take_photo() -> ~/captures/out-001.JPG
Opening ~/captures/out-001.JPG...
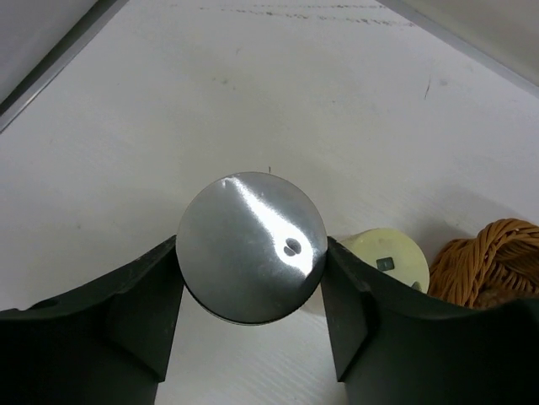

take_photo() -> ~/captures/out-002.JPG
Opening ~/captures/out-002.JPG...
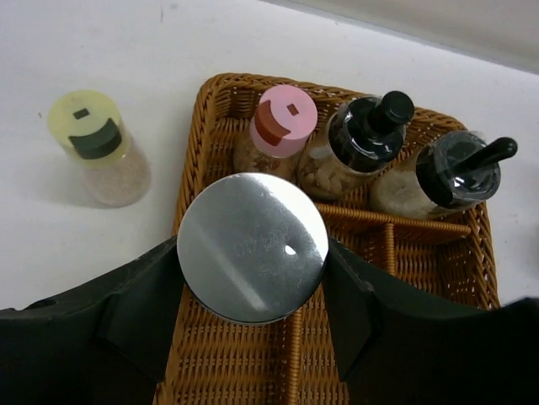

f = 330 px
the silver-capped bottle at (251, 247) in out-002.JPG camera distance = 5 inches.
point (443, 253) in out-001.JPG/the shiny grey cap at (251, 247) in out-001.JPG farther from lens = Point (443, 253) in out-001.JPG.
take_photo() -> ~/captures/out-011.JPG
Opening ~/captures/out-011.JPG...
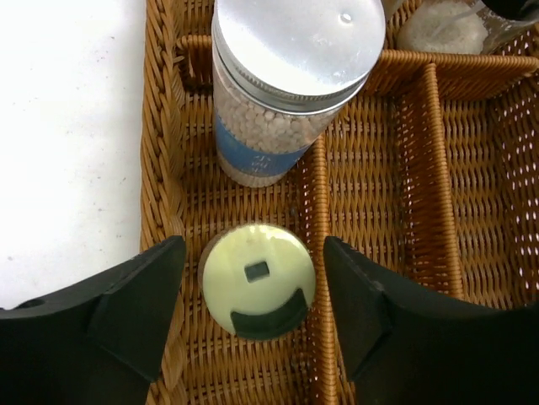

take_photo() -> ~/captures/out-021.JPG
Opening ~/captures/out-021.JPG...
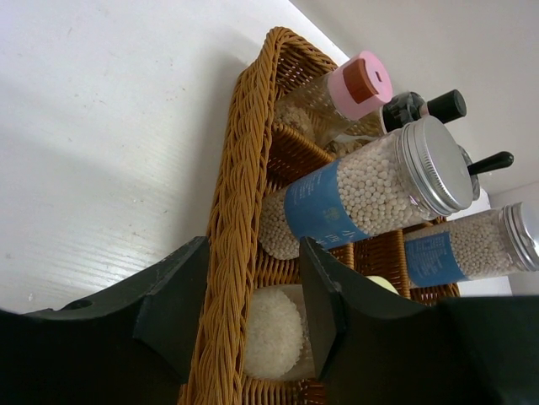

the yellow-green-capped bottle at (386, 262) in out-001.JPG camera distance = 7 inches.
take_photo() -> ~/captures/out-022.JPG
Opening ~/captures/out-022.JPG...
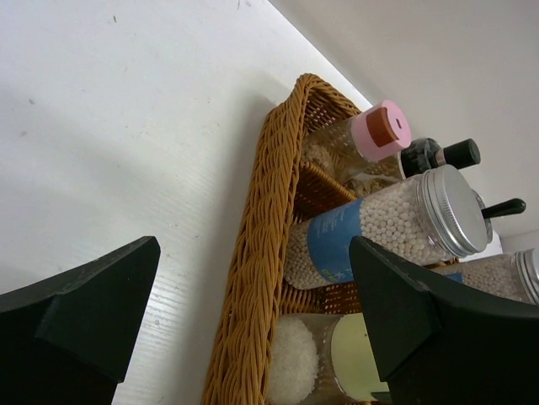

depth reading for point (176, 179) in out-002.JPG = 13 inches.
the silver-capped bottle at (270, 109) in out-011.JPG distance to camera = 5 inches.
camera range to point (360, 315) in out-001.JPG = 3 inches.
